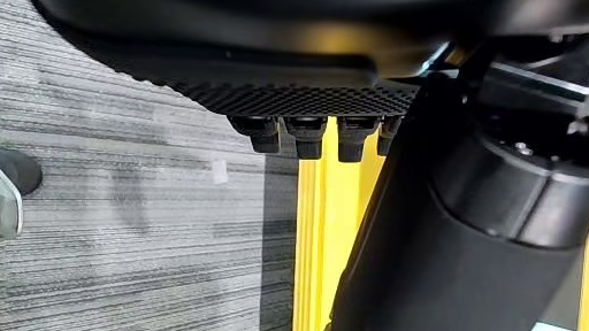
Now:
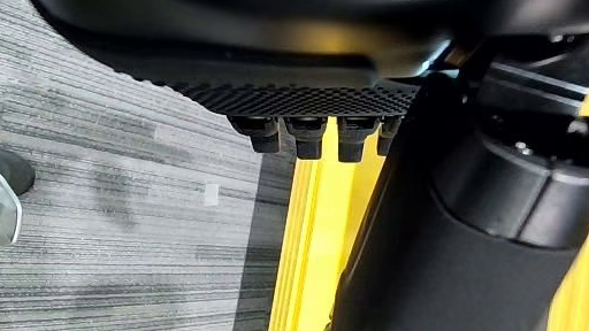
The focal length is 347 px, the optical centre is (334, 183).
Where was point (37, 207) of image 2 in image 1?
[49, 202]
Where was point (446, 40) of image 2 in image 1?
on the gripper
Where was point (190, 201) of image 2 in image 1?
[199, 181]
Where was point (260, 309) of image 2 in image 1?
[284, 281]
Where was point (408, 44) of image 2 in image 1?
on the gripper
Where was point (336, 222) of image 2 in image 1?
[349, 185]
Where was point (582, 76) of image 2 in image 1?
on the gripper
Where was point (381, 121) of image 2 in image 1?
on the gripper
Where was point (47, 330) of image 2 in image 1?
[81, 321]
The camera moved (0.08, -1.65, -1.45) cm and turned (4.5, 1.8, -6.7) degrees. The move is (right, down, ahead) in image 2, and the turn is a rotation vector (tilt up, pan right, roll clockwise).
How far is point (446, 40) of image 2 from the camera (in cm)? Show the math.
Match in image 1: it moves with the camera, so can't triangulate
Depth ≈ 5.7 cm
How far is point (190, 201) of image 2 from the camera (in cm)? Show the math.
Match in image 1: (199, 181)
Lens distortion: small
Corrected for the turn = (199, 181) rotated by (-4.5, -1.8, 6.7) degrees = (186, 192)
Disparity in y = 192 − 201 = -9 px, too small to triangulate
Depth ≈ 63.3 cm
